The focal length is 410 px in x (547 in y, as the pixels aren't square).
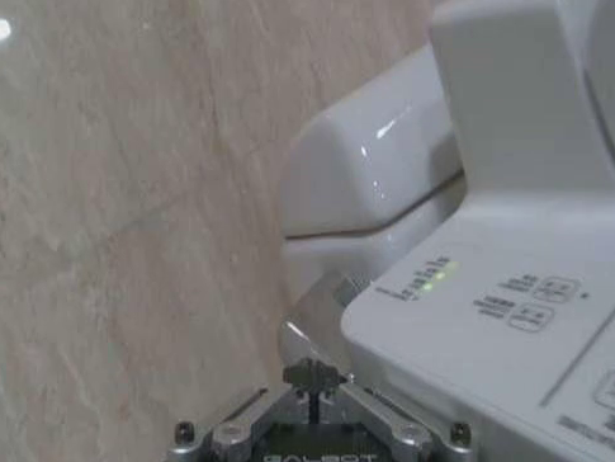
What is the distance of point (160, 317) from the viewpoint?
350 millimetres

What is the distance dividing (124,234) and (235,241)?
9.7 centimetres

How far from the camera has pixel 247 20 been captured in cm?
40.2

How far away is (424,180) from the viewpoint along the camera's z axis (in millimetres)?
253

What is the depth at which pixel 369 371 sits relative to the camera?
0.168 meters

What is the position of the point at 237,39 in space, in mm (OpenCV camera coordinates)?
(-69, -138, 397)

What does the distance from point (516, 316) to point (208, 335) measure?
283mm

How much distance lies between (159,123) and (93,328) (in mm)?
143

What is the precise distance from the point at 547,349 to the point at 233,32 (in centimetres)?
35.1

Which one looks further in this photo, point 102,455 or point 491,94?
point 102,455

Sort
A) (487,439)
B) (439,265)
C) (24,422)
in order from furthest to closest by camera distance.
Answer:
1. (24,422)
2. (439,265)
3. (487,439)

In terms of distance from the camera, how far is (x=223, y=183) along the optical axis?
38.2 centimetres

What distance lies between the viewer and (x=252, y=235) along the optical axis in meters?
0.390

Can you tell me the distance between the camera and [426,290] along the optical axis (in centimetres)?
17.6

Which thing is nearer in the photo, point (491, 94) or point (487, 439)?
point (487, 439)

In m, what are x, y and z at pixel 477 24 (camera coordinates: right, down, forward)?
(0.075, -0.068, 0.183)

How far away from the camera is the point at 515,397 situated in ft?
0.380

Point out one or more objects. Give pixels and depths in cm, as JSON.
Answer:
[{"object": "chrome fitting", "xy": [318, 319], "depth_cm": 26.0}, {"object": "panel", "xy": [544, 356], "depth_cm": 12.3}]
